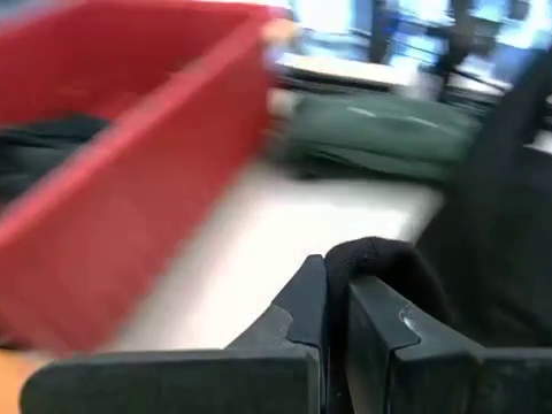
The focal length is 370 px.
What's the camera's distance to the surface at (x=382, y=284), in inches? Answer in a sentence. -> The estimated depth of the surface at (x=382, y=284) from the camera is 3.3 inches.
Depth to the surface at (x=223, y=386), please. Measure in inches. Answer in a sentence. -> The distance between the lens and the surface at (x=223, y=386) is 1.4 inches.
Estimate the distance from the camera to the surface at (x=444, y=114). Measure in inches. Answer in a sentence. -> The photo places the surface at (x=444, y=114) at a depth of 21.2 inches.
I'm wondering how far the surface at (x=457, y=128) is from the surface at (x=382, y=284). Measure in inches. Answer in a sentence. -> From the surface at (x=382, y=284) to the surface at (x=457, y=128) it is 19.8 inches.
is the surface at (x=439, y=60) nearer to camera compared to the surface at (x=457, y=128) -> No
